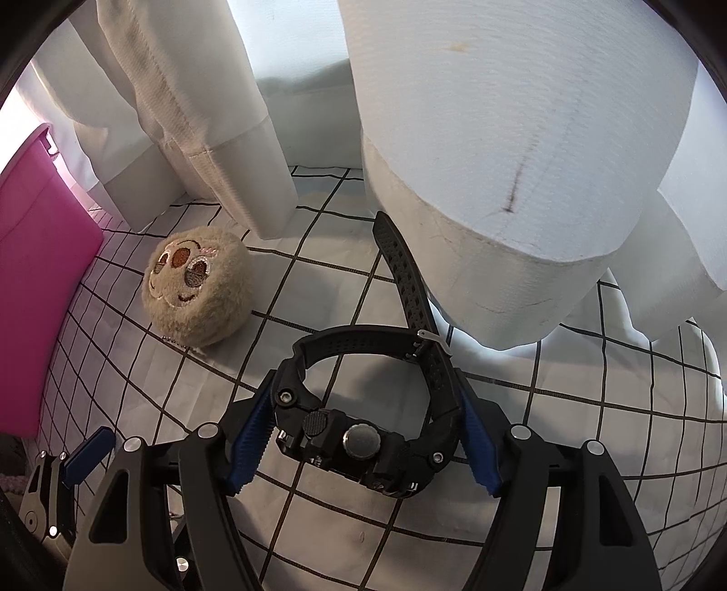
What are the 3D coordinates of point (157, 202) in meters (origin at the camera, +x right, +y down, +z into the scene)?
(-0.204, -0.104, 0.202)

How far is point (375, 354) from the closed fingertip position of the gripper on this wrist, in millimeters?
15

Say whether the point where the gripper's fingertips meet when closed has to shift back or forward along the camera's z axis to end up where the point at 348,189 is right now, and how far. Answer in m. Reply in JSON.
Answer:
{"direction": "forward", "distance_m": 0.054}

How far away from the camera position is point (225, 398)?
12.7 cm

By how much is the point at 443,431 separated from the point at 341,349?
0.053 metres

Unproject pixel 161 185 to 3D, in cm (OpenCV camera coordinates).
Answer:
(-19.5, -11.7, 19.4)

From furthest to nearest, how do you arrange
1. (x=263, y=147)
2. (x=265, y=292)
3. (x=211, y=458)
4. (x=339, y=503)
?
1. (x=265, y=292)
2. (x=263, y=147)
3. (x=339, y=503)
4. (x=211, y=458)

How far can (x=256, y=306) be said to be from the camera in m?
0.149

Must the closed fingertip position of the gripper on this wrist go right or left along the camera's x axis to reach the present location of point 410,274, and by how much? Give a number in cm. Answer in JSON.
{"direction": "right", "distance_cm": 2.0}

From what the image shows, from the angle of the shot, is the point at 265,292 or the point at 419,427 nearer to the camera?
the point at 419,427

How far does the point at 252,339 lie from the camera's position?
140mm

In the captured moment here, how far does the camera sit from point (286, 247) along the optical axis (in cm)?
16.3

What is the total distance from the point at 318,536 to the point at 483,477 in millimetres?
82

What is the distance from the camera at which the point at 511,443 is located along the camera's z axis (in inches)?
2.60

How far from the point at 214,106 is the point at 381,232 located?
0.366ft

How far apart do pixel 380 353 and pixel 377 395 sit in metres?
0.020

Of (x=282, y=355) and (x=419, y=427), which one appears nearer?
(x=419, y=427)

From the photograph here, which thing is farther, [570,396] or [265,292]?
[265,292]

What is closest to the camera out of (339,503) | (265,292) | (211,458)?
(211,458)

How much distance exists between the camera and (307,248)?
0.162 m

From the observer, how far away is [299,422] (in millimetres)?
82

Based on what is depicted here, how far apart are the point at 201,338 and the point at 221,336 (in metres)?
0.012

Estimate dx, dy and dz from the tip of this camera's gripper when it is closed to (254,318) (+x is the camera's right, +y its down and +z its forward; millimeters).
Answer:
(-62, -30, 16)

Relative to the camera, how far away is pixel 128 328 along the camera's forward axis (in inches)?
6.18

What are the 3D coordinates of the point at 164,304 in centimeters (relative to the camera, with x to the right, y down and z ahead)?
(-9.9, -0.2, 11.1)

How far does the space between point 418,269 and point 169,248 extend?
0.133 metres

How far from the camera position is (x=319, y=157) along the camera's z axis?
0.191 m
